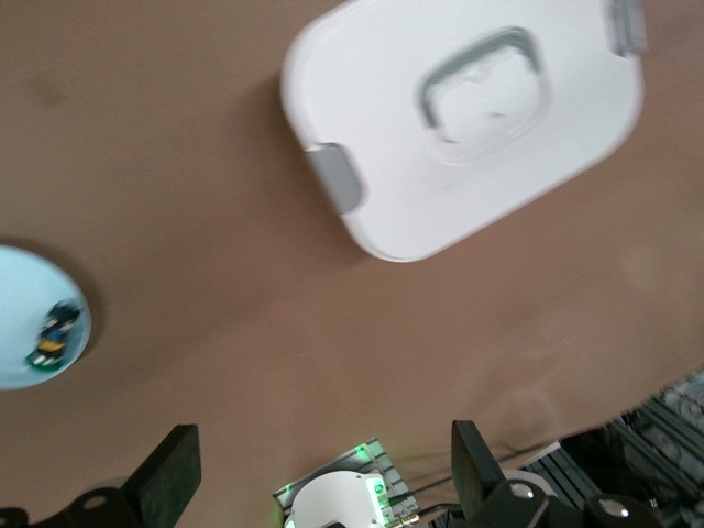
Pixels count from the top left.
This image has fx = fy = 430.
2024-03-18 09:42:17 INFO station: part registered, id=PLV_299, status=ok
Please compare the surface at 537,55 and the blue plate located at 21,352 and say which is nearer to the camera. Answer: That's the surface at 537,55.
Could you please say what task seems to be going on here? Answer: A robot seems to be working with objects on a brown tabletop, though the exact task isn't clear from this photo.
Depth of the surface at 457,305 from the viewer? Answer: It's roughly 66.1 centimeters from the lens.
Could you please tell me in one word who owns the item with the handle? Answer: Unknown
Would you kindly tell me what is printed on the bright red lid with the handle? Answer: The lid with the handle is actually white, not red, and no printing can be made out on it.
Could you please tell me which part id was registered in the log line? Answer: The registered part id is PLV_299.
